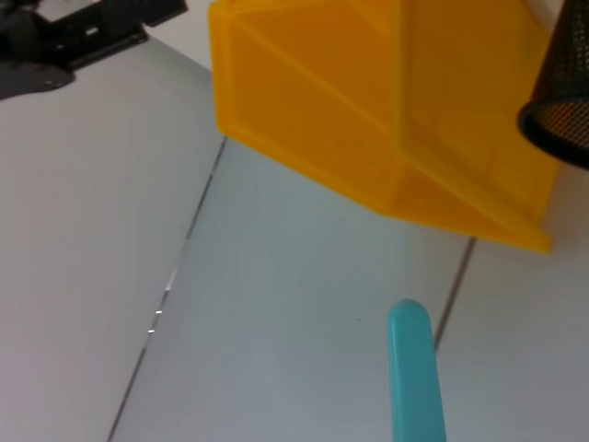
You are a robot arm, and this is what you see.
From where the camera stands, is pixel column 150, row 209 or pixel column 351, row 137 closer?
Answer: pixel column 351, row 137
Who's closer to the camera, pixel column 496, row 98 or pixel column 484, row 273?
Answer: pixel column 496, row 98
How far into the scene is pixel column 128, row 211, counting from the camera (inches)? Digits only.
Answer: 27.2
